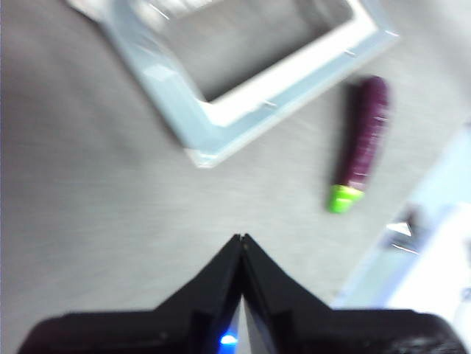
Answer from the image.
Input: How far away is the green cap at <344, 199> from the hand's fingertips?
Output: 24.5 cm
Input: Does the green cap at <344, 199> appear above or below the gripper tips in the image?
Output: above
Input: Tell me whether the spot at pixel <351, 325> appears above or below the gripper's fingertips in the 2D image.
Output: below
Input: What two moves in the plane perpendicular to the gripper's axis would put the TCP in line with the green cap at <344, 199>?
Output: right by 10.5 cm / down by 7.1 cm
